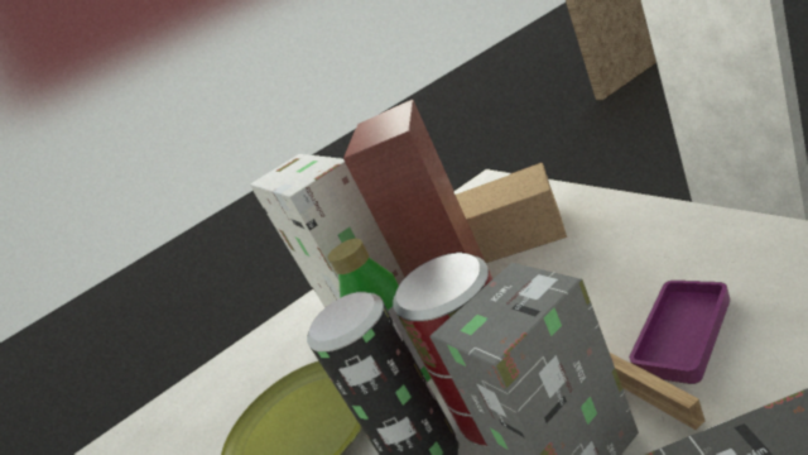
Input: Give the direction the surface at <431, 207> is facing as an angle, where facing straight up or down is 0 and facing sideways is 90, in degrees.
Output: 90 deg.
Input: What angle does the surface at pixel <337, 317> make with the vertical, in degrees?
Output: 90 deg.
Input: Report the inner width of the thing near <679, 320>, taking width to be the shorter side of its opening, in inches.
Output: 1.5 in.
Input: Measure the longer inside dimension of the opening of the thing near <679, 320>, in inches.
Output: 3.3 in.
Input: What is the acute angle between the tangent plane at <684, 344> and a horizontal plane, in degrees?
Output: 0 deg.
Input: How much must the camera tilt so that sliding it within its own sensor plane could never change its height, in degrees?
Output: 67 deg.
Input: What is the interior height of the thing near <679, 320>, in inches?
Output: 0.4 in.
